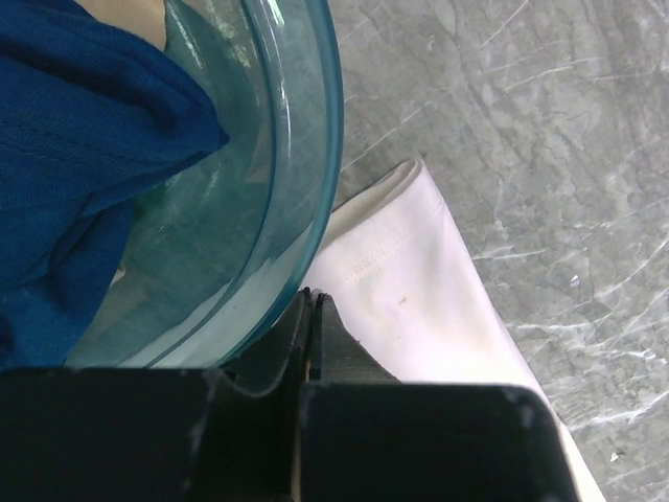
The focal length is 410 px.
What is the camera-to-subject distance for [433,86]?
179mm

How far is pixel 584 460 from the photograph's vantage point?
0.304 m

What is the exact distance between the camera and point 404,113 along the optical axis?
18.0 cm

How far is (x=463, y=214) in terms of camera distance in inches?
8.05

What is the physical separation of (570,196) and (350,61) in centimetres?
13.8

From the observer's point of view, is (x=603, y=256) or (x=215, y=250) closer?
(x=215, y=250)

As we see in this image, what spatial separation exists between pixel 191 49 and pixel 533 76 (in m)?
0.151

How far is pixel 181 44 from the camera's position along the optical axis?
0.485 ft

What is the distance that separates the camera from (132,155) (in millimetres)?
90

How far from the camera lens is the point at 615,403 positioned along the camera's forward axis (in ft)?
0.948

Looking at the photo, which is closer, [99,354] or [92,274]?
[92,274]

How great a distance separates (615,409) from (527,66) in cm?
25.2

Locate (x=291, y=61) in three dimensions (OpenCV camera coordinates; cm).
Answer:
(-1.7, -7.7, 16.2)

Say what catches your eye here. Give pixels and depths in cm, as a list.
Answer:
- teal plastic basket (303,136): 17.4 cm
- dark blue t-shirt (73,157): 8.7 cm

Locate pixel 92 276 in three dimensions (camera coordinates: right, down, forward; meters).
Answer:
(-0.077, 0.007, 0.130)

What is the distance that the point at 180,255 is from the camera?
0.177 metres

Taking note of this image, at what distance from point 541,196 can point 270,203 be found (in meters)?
0.141
